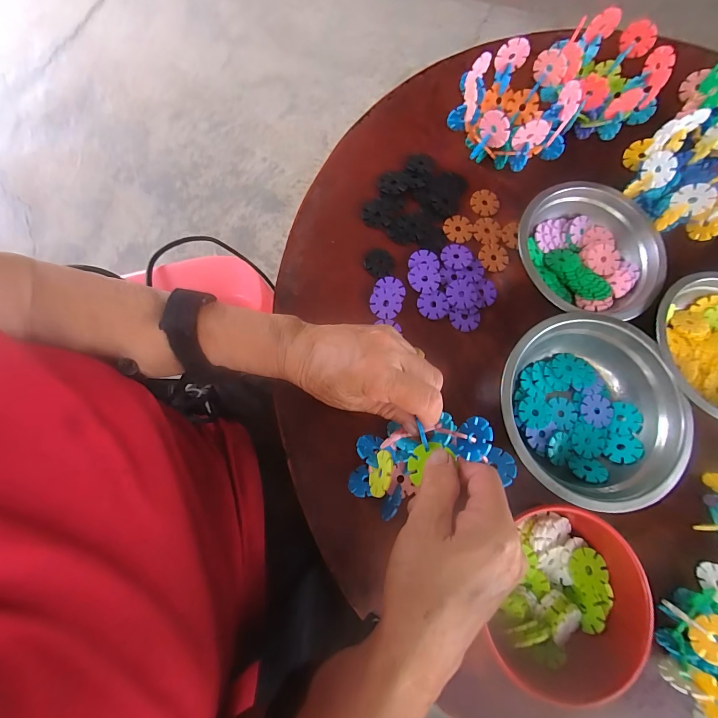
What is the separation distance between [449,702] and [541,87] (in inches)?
23.21

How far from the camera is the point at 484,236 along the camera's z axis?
37.5 centimetres

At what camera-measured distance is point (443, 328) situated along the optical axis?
349 mm

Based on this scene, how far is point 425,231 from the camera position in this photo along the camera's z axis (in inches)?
14.62

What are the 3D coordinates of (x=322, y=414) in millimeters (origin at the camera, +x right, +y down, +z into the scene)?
(-35, 53, 327)

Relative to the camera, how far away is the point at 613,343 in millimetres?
318

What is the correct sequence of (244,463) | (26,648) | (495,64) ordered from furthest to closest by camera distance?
(495,64)
(244,463)
(26,648)

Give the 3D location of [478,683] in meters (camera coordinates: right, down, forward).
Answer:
(0.106, 0.288, 0.304)

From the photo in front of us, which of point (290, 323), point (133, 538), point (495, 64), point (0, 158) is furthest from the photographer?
point (0, 158)

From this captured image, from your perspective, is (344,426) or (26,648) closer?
(26,648)

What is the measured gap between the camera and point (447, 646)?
6.36 inches

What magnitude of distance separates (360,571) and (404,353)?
0.657ft

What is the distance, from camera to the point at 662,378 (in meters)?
0.31

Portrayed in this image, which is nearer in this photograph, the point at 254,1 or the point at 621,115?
the point at 621,115

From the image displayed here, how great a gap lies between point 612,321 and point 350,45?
1.24 m

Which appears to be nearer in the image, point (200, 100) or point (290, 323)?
point (290, 323)

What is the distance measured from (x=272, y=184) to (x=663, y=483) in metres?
1.04

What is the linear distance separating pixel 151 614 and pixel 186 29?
155.6 centimetres

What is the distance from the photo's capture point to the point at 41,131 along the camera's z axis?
3.132 ft

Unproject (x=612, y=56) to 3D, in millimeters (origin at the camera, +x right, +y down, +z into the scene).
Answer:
(277, -331, 374)

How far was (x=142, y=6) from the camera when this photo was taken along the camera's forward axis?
1108mm

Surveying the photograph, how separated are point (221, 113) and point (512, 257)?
3.401ft

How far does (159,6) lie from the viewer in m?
1.11
